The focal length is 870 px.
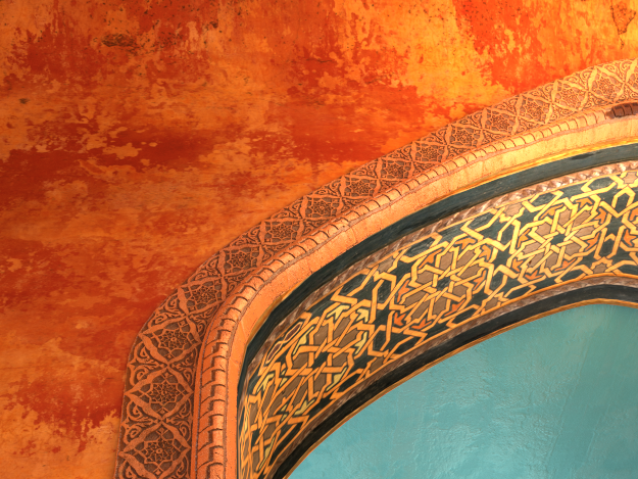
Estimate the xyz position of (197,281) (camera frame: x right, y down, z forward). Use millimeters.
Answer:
(-379, 142, 3035)

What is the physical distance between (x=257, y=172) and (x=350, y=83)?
0.65m

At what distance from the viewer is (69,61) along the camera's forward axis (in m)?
3.84

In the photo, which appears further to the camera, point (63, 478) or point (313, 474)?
point (313, 474)

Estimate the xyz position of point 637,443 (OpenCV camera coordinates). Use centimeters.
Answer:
(220, 142, 570)

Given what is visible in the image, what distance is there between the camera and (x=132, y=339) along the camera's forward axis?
2.86 meters

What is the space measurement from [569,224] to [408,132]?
37.8 inches

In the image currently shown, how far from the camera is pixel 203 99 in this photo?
149 inches

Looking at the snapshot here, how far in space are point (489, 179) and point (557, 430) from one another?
256cm

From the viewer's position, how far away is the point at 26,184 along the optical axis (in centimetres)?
341

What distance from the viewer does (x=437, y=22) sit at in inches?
157

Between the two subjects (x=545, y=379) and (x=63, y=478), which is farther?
(x=545, y=379)

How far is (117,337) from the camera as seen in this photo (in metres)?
2.87

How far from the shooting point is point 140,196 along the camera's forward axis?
338 centimetres

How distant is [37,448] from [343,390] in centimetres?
154

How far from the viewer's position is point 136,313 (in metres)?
2.95

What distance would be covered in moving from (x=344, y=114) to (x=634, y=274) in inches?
71.7

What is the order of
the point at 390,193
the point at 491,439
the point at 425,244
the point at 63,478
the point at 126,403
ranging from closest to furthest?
1. the point at 63,478
2. the point at 126,403
3. the point at 390,193
4. the point at 425,244
5. the point at 491,439

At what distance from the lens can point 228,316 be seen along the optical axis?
2.82 m

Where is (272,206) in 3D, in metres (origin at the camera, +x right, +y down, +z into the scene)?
(-0.16, -0.11, 3.37)

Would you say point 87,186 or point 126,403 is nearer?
point 126,403

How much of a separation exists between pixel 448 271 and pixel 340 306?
0.63 metres

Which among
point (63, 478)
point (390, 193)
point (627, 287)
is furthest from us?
point (627, 287)
